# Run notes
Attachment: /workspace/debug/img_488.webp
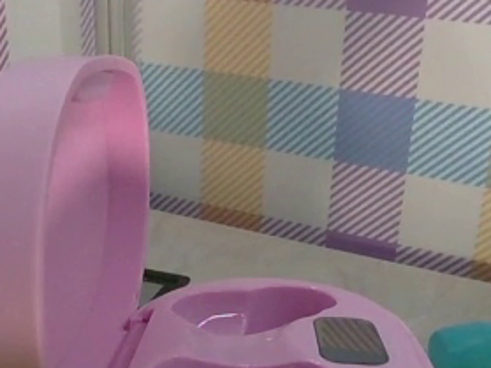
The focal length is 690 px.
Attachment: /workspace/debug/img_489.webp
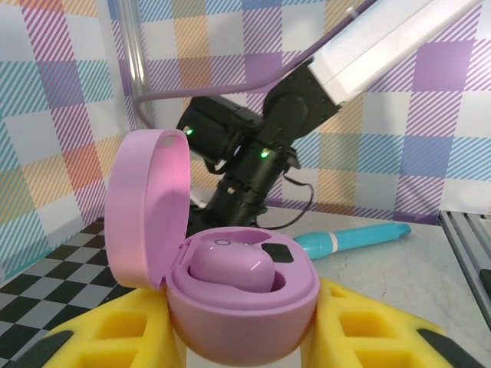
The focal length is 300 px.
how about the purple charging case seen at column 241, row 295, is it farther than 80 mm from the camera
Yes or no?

No

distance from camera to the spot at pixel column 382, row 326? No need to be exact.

64 mm

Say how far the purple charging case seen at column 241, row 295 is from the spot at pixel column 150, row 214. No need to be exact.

35 mm

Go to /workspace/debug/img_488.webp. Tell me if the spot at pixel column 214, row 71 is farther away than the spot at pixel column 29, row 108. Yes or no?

Yes

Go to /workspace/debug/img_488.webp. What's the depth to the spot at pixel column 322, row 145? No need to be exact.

826 mm

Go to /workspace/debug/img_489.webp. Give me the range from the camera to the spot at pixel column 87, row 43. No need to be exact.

660 mm

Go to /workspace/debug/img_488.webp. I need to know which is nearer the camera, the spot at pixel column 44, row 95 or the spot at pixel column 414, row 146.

The spot at pixel column 44, row 95

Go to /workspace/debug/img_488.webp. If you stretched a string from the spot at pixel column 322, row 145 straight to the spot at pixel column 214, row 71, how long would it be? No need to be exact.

164 mm

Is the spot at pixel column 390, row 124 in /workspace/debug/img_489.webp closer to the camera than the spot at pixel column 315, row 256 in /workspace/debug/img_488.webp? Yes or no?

Yes

